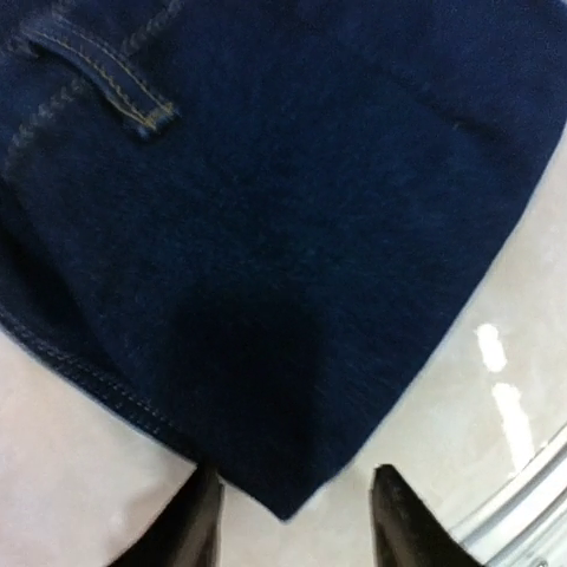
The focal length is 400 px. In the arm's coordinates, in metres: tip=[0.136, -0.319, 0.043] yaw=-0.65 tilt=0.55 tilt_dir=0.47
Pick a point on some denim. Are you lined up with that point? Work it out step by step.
Denim: pixel (233, 209)
Where the gripper would land: (285, 468)
Gap right in the picture: about -0.015 m
Gap up in the picture: about 0.071 m
Picture right, in the arm's axes = (cos(yaw), sin(yaw)) = (cos(-0.65), sin(-0.65)) = (0.796, -0.605)
Picture up, in the arm's axes = (-sin(yaw), cos(yaw)) = (0.605, 0.796)
Move = gap right * picture right + gap up * picture up = -0.015 * (0.796, -0.605) + 0.071 * (0.605, 0.796) = (0.031, 0.066) m
Target = tip + move = (0.136, -0.319) + (0.031, 0.066) = (0.167, -0.253) m
Distance to move = sqrt(0.031^2 + 0.066^2) = 0.073 m
Lined up (within 0.02 m)? 0.073 >= 0.02, so no
